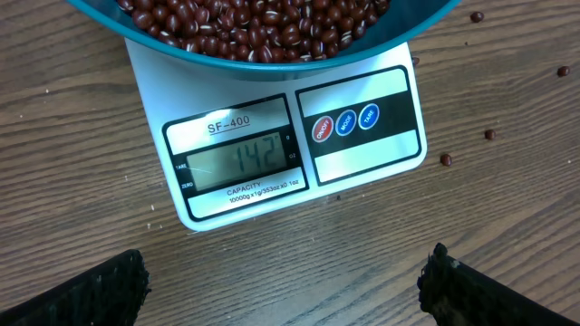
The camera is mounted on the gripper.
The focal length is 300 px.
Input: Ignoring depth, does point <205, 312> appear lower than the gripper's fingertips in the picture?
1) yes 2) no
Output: 1) yes
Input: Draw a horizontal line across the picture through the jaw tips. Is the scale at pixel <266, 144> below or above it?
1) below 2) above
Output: 2) above
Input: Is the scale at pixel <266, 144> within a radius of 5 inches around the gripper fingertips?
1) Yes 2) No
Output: 1) Yes
